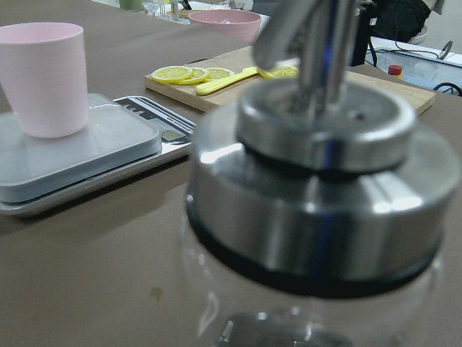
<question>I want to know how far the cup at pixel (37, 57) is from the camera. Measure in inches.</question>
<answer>11.4in</answer>
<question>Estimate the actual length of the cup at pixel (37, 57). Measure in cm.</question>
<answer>10.3cm</answer>
